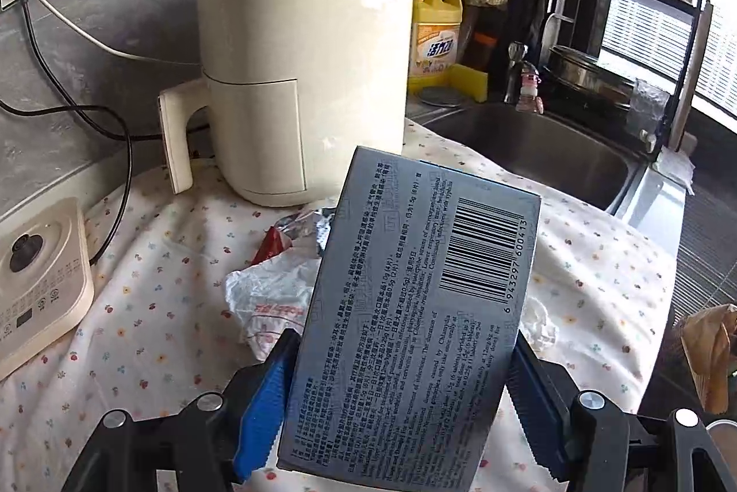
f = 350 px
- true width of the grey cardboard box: 0.063 m
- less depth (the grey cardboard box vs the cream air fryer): the grey cardboard box
